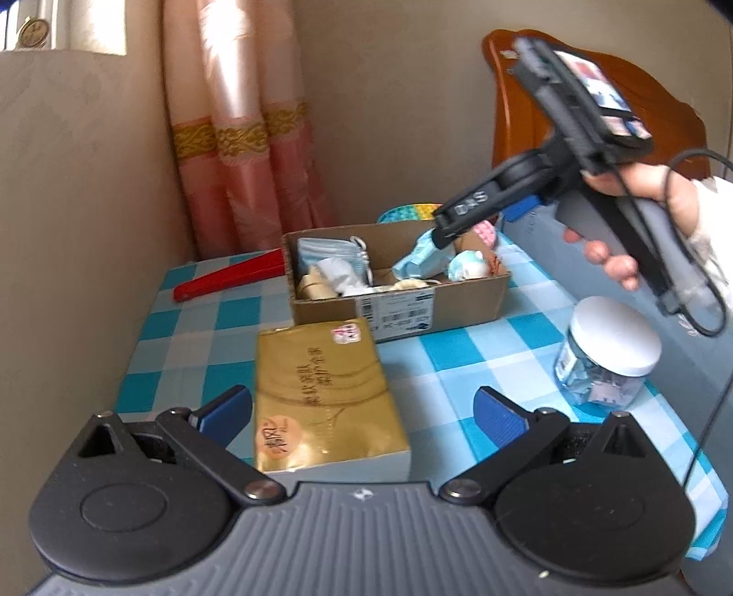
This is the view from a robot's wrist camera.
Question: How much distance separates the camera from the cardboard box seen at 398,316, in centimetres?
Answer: The cardboard box seen at 398,316 sits about 32.7 centimetres away.

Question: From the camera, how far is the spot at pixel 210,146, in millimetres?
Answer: Around 516 millimetres.

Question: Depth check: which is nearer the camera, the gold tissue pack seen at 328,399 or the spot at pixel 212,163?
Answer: Looks like the gold tissue pack seen at 328,399.

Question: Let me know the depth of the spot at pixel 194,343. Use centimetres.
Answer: 35.3 centimetres from the camera.

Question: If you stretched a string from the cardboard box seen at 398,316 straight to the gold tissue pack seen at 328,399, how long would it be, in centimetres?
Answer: Straight line: 13.4 centimetres.

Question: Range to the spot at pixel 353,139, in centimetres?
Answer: Estimated at 105.6 centimetres.

